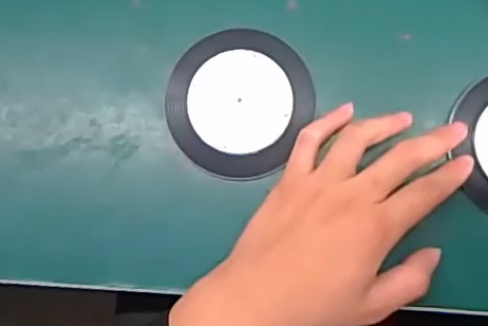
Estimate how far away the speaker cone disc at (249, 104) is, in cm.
42.7
